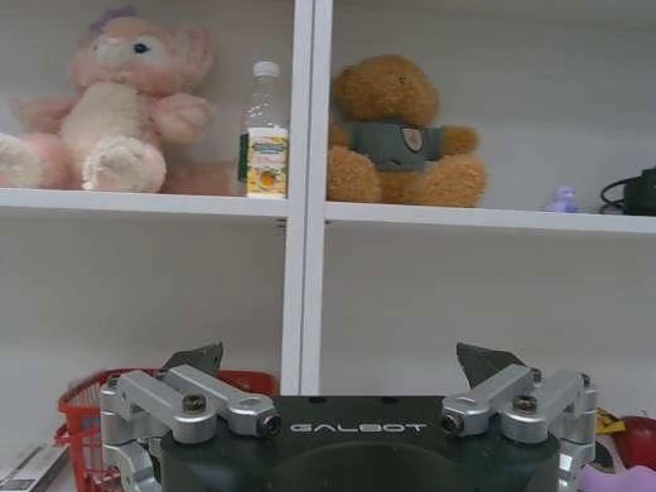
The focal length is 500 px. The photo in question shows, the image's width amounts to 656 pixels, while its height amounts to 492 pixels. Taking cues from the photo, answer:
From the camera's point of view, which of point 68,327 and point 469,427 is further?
point 68,327

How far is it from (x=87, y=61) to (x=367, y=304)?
50.7 cm

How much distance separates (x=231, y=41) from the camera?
73.1cm

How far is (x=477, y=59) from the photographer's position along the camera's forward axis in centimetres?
76.7

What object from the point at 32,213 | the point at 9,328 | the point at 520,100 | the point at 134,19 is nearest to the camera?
the point at 32,213

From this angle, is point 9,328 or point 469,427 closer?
point 469,427

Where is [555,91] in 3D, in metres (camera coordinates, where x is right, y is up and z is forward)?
(0.360, 0.245, 0.781)

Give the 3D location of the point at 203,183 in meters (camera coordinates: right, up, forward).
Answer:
(-0.168, 0.085, 0.663)

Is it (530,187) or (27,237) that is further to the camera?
(530,187)

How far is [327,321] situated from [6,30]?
634mm

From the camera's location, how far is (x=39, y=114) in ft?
1.981

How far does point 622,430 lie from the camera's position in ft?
2.203

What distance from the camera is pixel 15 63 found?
0.700 metres

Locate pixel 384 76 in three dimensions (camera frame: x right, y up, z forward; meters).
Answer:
(0.074, 0.224, 0.648)

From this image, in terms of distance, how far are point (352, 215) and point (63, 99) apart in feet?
1.354

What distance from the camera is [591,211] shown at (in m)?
0.788

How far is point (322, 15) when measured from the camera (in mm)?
507

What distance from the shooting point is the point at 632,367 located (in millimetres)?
788

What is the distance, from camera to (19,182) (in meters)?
0.512

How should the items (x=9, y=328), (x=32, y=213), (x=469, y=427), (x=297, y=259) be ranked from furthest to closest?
1. (x=9, y=328)
2. (x=32, y=213)
3. (x=297, y=259)
4. (x=469, y=427)

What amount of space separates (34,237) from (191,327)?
261 mm

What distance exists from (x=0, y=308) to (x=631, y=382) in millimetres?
964

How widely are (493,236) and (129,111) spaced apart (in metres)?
0.549
